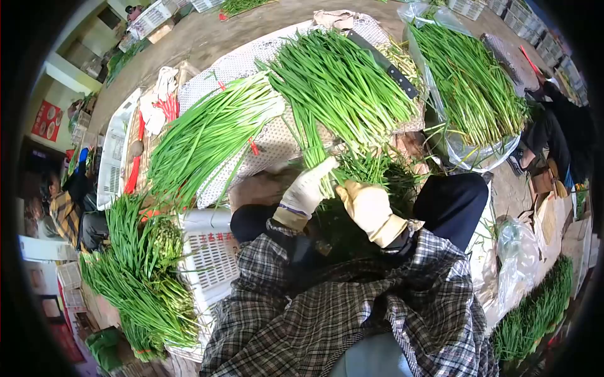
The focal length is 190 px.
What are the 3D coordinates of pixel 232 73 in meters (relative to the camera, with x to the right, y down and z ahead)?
(-0.254, -0.377, 0.503)

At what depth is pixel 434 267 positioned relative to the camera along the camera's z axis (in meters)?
0.259

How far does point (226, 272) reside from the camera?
1.969 feet

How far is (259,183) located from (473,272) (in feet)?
3.739

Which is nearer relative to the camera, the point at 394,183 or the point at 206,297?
the point at 206,297

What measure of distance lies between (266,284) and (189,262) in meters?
0.325

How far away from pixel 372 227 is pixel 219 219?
613 millimetres

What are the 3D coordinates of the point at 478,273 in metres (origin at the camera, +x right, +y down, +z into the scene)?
(0.853, 0.423, 0.632)

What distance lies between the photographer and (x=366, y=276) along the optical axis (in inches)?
14.03

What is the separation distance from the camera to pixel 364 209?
33.5 cm

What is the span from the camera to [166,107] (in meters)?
0.486

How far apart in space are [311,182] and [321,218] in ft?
0.899

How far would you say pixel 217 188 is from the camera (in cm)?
47.2

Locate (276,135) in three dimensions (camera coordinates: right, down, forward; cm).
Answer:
(-8.1, -13.1, 44.2)

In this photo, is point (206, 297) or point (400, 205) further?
point (400, 205)

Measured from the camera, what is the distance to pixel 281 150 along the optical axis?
0.438 meters

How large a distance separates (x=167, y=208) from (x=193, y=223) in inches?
4.37

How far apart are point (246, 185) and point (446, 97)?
2.618ft

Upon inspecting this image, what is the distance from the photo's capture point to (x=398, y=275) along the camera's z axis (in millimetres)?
284

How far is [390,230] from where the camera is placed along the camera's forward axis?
12.57 inches
